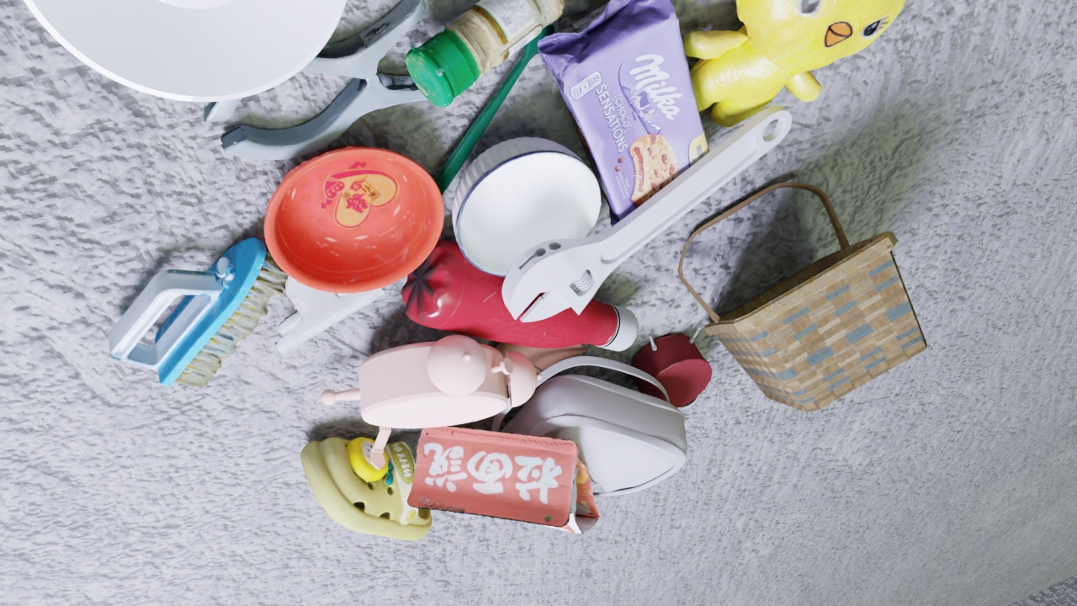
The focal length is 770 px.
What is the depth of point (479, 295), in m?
0.660
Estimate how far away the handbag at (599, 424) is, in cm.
85.9
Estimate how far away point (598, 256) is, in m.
0.611
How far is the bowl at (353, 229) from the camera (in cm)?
57.7
